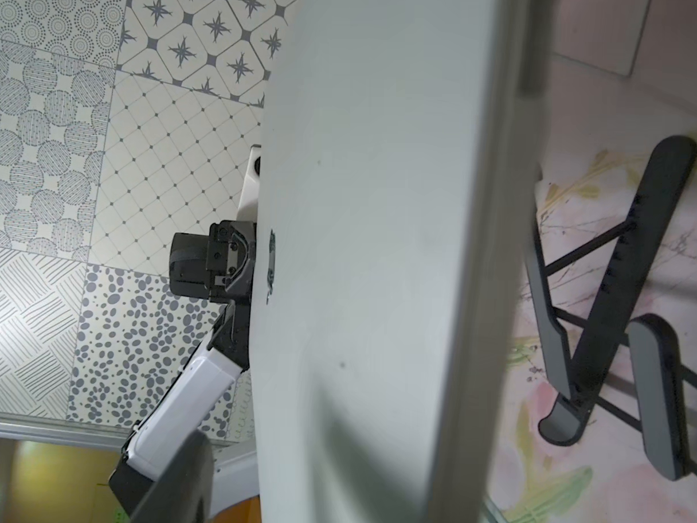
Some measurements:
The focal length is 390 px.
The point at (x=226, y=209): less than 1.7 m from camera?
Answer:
yes
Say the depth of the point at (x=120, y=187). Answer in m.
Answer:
~0.684 m
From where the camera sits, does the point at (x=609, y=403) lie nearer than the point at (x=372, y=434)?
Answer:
no
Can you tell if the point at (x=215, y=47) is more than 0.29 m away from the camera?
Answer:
yes
